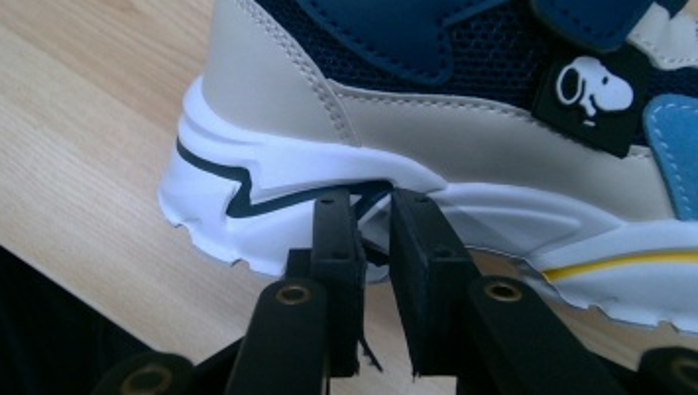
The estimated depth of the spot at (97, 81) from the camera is 19.0 cm.
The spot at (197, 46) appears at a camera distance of 19.1 cm.
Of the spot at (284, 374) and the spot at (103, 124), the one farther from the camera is the spot at (103, 124).
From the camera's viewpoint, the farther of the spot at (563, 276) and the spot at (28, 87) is the spot at (28, 87).
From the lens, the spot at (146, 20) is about 19.3 cm away.
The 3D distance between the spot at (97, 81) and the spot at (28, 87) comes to 3.3 cm.
